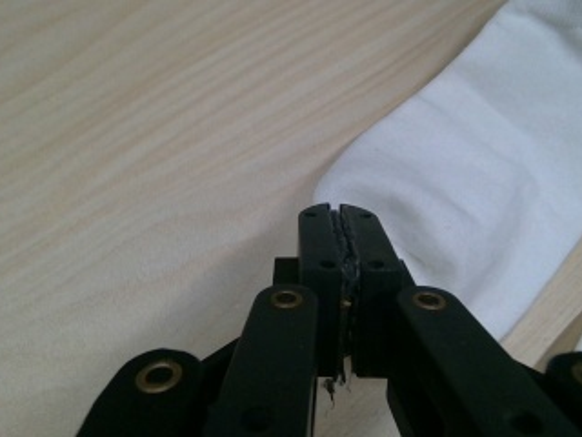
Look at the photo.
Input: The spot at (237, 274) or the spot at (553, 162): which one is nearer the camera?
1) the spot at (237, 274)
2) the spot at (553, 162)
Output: 1
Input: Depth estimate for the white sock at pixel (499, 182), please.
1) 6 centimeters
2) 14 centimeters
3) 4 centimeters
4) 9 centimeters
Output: 2
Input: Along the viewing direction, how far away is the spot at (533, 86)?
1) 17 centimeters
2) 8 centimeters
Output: 1
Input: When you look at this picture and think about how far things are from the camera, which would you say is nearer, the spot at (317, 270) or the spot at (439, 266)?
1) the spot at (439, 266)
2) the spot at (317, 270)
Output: 2
